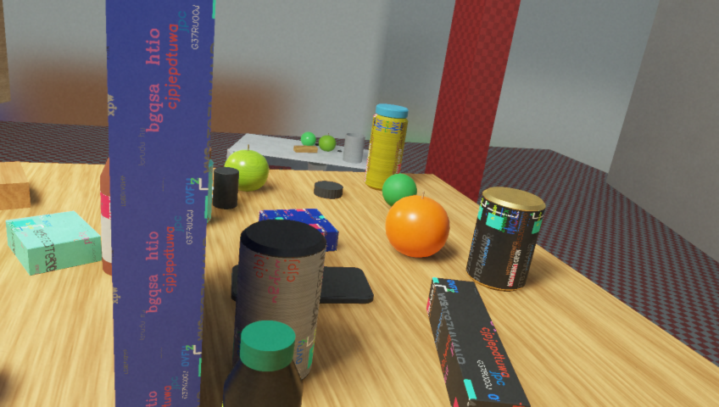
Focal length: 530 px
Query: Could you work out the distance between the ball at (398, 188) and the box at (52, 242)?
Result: That's roughly 48.0cm.
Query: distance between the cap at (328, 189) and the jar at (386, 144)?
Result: Estimated: 13.3cm.
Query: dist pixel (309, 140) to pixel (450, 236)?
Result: Just about 158.1cm.
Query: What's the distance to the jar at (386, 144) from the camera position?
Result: That's 91.4cm.
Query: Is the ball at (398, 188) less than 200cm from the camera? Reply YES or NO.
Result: YES
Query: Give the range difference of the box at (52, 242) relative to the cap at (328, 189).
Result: Something like -32.4cm.
